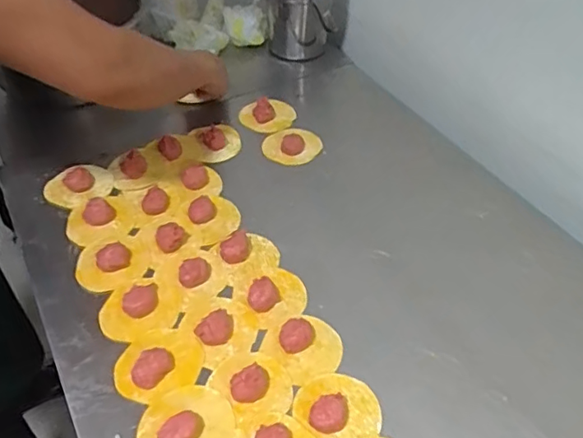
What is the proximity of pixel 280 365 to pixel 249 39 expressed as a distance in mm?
633

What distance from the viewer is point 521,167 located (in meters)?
1.306

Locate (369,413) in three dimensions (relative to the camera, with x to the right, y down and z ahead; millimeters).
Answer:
(74, 184, 523)

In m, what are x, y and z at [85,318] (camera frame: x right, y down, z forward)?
(-0.223, 0.107, 0.597)

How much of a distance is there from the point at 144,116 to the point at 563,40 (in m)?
0.920

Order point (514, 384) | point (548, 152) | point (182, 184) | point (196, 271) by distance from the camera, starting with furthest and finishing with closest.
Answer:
point (548, 152) > point (182, 184) > point (196, 271) > point (514, 384)

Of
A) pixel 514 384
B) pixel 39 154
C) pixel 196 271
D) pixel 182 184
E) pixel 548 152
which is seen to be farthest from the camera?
pixel 548 152

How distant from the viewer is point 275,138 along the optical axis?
0.805m

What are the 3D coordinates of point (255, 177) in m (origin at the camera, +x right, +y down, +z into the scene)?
(-0.051, -0.058, 0.772)

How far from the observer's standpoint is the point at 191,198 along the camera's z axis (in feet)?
2.358

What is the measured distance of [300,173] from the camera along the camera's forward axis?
77.6 centimetres

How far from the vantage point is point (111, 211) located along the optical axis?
696 millimetres

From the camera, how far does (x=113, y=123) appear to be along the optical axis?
0.860 metres

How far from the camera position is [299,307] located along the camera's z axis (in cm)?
60.1

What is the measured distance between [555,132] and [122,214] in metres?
1.043

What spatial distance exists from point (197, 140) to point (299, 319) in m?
0.331

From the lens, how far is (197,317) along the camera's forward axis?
1.968ft

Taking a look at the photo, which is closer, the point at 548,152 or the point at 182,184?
the point at 182,184

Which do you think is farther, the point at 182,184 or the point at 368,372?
the point at 182,184

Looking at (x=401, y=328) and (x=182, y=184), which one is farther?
(x=182, y=184)

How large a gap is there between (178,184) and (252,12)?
1.289 ft

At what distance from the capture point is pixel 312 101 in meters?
0.992

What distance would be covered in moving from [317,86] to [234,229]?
40.4 centimetres
